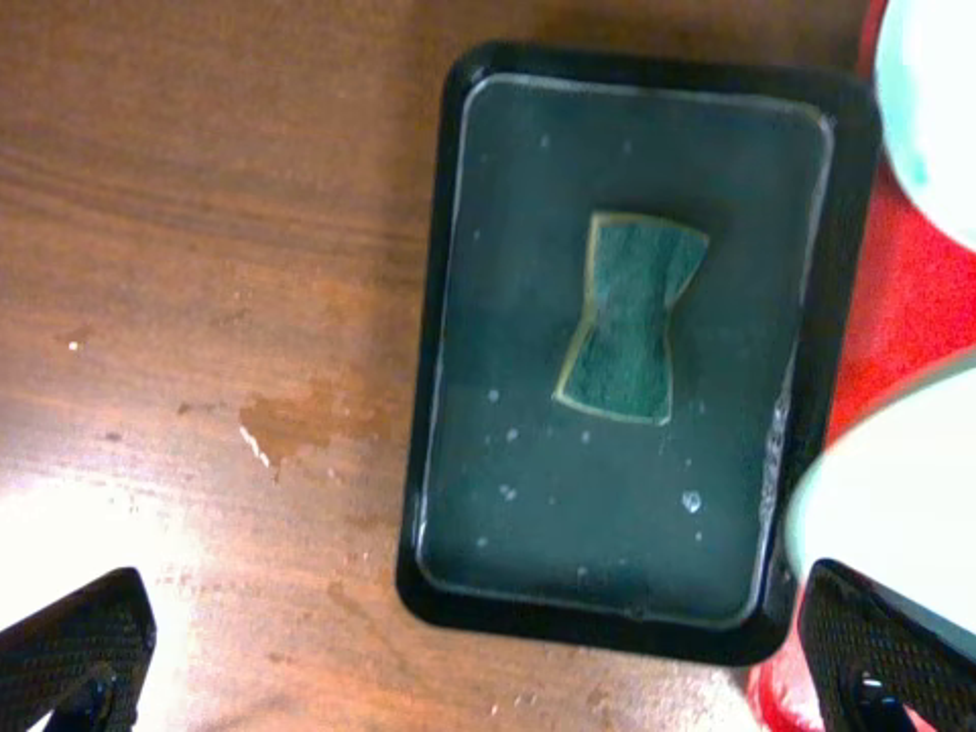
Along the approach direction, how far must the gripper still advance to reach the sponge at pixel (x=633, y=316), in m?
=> 0.233m
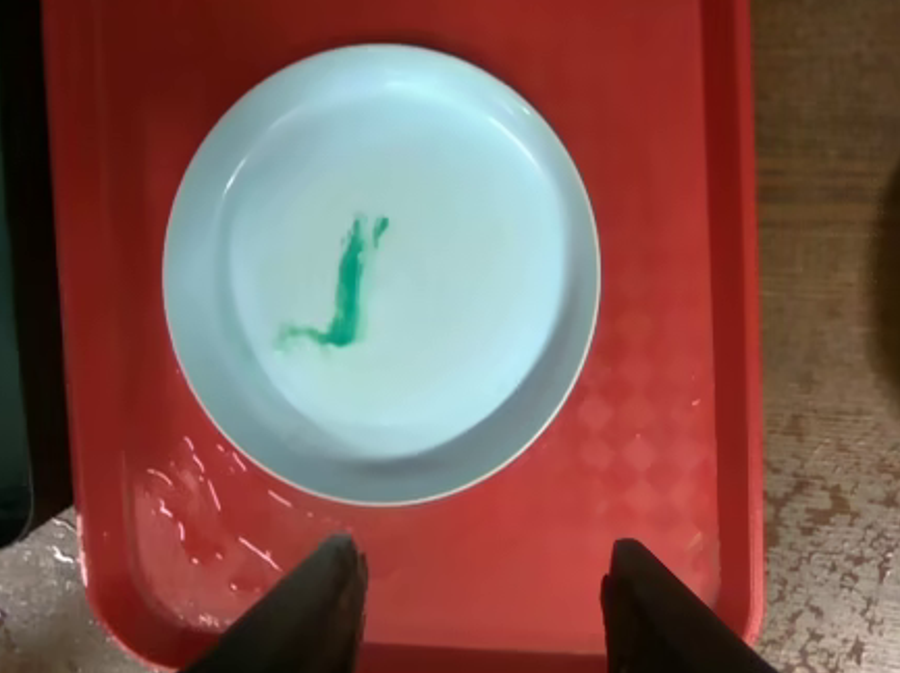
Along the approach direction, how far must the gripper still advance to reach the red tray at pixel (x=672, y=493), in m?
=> 0.149m
